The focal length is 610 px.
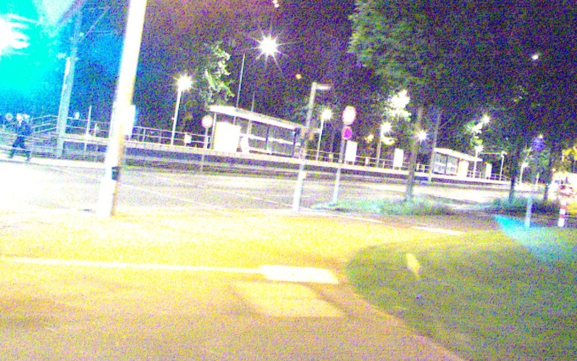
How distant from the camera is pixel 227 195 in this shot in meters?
21.5

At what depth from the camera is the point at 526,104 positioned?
32.2m

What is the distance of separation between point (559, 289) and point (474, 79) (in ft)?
58.2

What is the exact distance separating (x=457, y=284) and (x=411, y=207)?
14707 mm

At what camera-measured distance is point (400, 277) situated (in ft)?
24.8

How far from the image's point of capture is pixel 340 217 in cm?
1739

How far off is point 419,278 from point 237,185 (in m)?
20.1

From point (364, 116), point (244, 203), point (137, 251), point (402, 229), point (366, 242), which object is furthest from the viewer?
point (364, 116)

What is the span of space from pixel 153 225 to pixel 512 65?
16.1 metres

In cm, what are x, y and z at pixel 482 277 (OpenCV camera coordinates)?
(235, 112, 721)

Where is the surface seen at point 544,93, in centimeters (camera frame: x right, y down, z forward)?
(1387, -451, 3193)

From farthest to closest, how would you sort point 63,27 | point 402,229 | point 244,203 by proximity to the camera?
point 244,203, point 402,229, point 63,27

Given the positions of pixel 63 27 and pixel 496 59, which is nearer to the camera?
pixel 63 27

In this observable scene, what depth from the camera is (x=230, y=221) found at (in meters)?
13.1

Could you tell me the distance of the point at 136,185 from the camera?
2086cm

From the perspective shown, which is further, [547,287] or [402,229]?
[402,229]

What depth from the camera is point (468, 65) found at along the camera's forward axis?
21.2 metres

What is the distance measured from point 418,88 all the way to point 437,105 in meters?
3.08

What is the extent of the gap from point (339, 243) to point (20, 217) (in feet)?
18.3

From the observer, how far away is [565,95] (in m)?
32.3

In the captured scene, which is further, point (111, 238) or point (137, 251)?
point (111, 238)

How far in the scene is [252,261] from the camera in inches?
328

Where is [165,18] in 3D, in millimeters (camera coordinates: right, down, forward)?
(-10976, -14082, 55924)
